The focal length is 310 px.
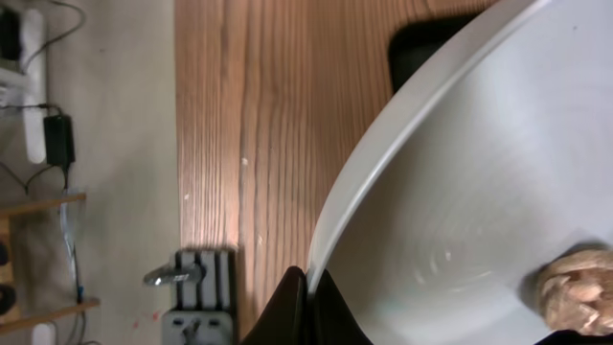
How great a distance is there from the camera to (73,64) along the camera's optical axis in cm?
137.3

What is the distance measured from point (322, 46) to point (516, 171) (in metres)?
0.232

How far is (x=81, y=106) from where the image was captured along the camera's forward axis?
4.452 ft

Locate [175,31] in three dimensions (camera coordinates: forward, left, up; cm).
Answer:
(33.3, 14.2, 15.3)

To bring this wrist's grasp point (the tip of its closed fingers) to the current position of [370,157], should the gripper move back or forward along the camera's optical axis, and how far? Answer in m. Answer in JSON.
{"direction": "back", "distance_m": 0.018}

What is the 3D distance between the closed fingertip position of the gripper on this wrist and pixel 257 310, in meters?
0.237

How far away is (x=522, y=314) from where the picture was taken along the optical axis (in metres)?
0.162

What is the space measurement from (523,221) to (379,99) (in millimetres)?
185

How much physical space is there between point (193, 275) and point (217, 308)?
3.7 cm

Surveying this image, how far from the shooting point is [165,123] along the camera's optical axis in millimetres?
1280

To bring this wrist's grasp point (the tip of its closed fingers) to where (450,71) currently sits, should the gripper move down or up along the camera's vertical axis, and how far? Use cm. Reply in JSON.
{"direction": "up", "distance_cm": 5.5}

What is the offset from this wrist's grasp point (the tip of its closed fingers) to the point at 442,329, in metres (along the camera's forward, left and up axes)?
(0.053, -0.066, -0.041)

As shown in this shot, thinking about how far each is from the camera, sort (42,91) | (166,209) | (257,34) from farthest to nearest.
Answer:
1. (42,91)
2. (166,209)
3. (257,34)

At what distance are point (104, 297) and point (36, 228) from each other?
449 mm

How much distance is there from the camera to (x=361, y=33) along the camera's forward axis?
302 millimetres

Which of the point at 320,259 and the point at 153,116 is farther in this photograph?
the point at 153,116

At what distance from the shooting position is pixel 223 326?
282 millimetres

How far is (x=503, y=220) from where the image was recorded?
0.135m

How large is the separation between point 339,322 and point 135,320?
151.4 centimetres

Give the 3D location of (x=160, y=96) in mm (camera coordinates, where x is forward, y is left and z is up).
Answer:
(1291, 613, 322)

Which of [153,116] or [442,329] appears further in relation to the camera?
[153,116]

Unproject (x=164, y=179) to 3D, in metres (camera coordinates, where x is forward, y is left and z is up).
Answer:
(1.270, 0.586, -0.025)

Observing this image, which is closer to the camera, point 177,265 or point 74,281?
point 177,265

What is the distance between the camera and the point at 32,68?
1371 mm

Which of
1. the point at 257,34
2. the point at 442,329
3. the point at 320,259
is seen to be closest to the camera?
the point at 320,259

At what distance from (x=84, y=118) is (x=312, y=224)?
1.468 meters

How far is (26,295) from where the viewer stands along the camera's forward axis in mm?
1358
